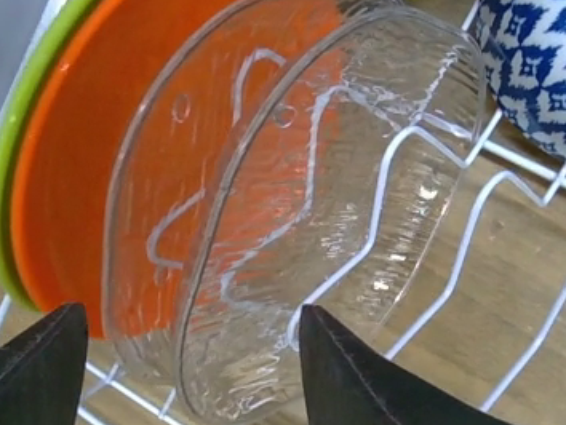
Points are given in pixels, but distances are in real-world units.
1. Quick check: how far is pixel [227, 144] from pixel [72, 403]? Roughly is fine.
103 mm
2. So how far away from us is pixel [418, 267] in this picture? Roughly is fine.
278 mm
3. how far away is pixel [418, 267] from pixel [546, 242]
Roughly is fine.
52 mm
